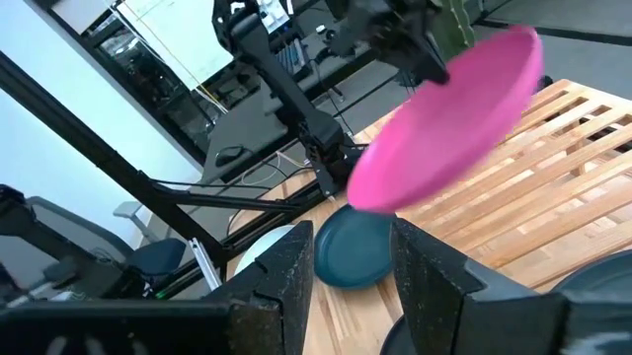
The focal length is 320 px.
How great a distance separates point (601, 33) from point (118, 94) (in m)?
4.252

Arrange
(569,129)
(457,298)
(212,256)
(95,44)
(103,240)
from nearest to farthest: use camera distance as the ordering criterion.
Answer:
1. (457,298)
2. (569,129)
3. (212,256)
4. (103,240)
5. (95,44)

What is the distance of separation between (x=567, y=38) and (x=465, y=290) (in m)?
2.883

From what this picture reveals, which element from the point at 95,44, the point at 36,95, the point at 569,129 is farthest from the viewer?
the point at 95,44

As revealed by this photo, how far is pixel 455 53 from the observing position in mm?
547

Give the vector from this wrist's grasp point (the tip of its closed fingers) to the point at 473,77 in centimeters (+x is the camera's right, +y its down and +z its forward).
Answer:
(14.1, -12.0, 21.0)

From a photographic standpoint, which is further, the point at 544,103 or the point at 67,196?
the point at 67,196

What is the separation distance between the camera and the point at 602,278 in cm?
35.2

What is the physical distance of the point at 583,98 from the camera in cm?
35.2

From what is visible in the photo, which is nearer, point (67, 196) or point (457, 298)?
point (457, 298)

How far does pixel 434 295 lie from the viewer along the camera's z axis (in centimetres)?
7.2

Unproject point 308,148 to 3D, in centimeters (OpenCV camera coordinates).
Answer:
(-3.0, -6.5, 69.5)

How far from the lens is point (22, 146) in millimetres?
2329

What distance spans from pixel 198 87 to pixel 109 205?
153.0cm

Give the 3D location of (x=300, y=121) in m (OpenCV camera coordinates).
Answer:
(-0.045, -0.117, 0.663)

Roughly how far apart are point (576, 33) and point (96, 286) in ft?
9.706

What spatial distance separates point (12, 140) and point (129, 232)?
104.2 cm

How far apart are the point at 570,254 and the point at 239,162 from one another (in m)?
0.922

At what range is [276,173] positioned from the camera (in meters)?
1.015

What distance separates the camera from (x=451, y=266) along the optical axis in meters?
0.071

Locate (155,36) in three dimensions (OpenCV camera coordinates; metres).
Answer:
(-1.672, -1.419, 3.184)

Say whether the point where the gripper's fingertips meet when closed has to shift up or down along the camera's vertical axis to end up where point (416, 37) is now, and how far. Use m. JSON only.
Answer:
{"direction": "up", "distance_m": 0.165}

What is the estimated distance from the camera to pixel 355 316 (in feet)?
1.655

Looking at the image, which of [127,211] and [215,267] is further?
[127,211]

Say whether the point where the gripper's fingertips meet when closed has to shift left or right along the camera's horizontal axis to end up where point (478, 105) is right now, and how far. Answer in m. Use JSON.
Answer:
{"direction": "right", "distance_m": 0.125}

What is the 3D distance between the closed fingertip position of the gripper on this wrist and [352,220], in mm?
556

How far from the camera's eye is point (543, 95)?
1.282ft
